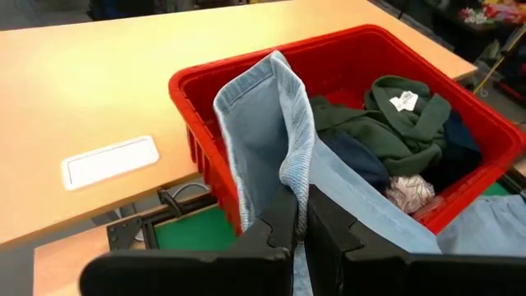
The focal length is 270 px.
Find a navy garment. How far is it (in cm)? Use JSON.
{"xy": [351, 151], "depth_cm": 57.7}
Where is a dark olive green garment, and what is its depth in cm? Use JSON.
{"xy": [403, 135], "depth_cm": 57.3}
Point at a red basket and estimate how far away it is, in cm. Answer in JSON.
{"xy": [339, 61], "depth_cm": 71.6}
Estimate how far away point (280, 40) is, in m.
1.019
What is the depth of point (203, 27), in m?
1.012
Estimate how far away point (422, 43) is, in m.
1.148
